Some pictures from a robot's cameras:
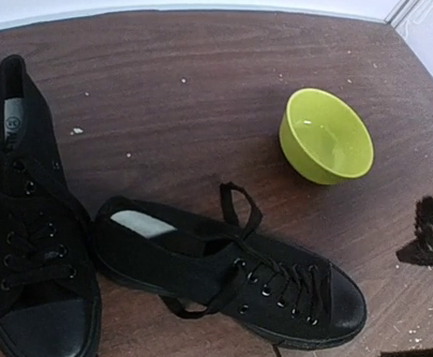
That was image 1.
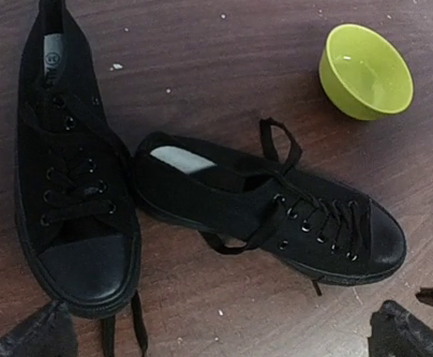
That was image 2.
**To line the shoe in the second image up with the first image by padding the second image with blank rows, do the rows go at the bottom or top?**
Top.

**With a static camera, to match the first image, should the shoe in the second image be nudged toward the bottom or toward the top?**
Toward the bottom.

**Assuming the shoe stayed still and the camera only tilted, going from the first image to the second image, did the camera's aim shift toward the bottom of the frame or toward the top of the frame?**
Toward the bottom of the frame.

